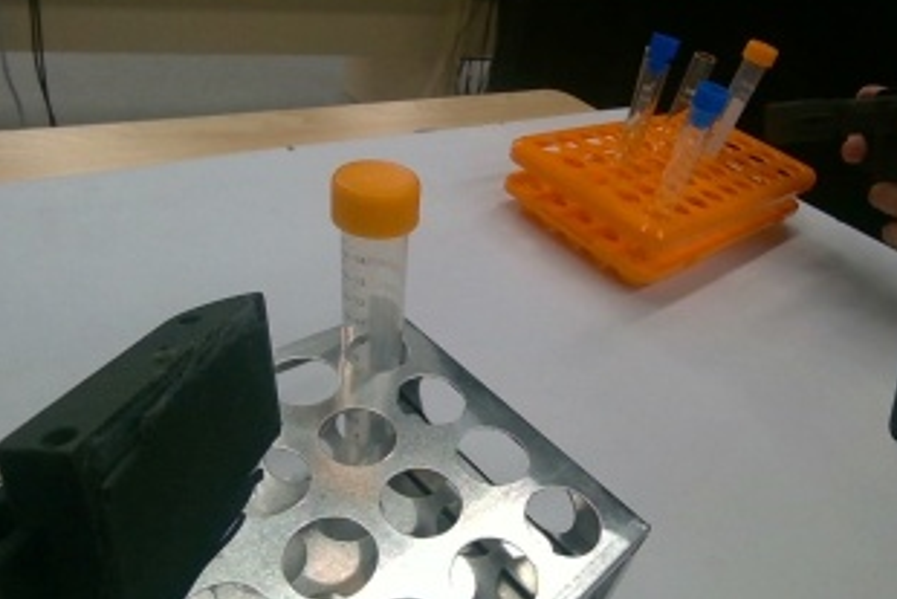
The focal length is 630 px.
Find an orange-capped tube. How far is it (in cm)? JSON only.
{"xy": [374, 186], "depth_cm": 14.5}
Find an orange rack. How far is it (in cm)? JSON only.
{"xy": [583, 186], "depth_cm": 37.5}
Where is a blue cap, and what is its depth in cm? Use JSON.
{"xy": [710, 94], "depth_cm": 31.0}
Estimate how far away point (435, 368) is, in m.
0.179
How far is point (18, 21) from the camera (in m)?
1.202
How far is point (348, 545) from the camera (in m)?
0.130
